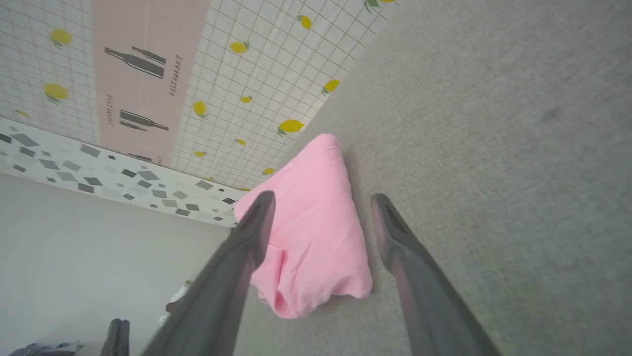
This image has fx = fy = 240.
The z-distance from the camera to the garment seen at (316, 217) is 7.9 inches.
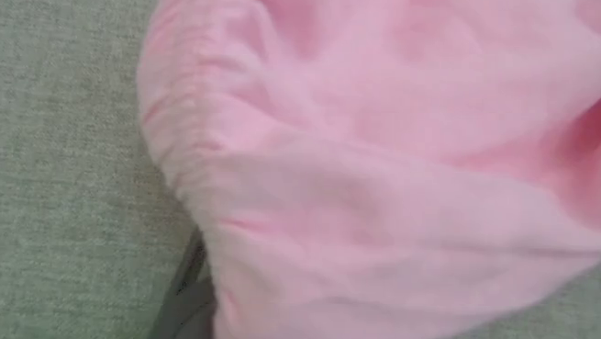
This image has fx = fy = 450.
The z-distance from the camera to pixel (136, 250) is 4.1 inches.
